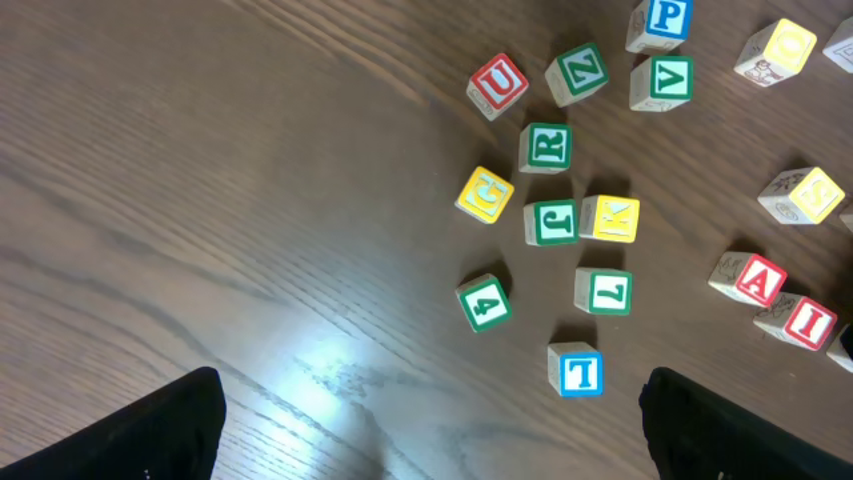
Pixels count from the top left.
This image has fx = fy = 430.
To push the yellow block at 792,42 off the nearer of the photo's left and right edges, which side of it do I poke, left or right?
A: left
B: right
A
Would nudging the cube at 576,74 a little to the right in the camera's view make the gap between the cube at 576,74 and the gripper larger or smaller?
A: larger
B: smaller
A
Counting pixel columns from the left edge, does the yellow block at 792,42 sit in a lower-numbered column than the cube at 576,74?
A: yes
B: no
B
